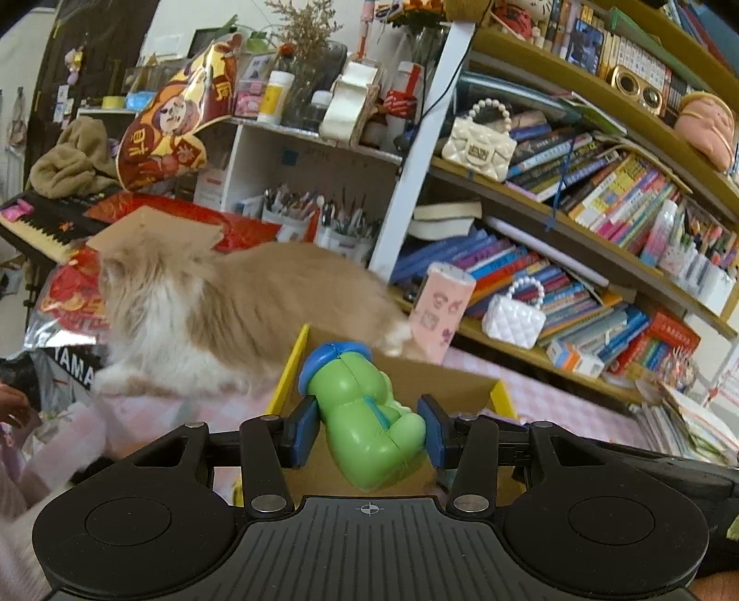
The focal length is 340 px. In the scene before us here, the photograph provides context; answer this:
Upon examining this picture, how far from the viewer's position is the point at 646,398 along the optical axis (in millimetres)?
668

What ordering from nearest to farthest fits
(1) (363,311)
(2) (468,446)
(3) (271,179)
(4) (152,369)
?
1. (2) (468,446)
2. (4) (152,369)
3. (1) (363,311)
4. (3) (271,179)

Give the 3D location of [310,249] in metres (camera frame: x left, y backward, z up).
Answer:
(0.106, -0.583, 0.119)

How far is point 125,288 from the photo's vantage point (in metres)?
0.34

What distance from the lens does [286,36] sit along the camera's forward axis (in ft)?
1.97

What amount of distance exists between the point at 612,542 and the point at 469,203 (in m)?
0.69

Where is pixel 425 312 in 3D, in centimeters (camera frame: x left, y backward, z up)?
(-8.8, -56.5, 1.0)

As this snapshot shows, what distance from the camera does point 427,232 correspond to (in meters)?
0.67

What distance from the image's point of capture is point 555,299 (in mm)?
696

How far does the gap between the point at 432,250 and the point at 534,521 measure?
0.70 meters

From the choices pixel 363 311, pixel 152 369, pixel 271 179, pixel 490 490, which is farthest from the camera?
pixel 271 179

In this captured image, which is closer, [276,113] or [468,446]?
[468,446]

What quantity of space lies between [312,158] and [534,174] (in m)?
0.60

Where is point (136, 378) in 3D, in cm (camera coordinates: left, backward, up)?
(27.8, -33.5, -7.1)

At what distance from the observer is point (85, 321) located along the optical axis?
396 mm

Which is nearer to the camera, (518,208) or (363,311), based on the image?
(363,311)

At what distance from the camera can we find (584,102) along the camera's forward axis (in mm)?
436

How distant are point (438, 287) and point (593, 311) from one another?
432 millimetres

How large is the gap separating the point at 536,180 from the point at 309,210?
549 mm

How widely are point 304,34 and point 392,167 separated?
424 millimetres

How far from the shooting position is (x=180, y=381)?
0.37 m

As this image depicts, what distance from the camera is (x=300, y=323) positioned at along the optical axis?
18.25 inches

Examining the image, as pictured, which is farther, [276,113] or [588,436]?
[276,113]
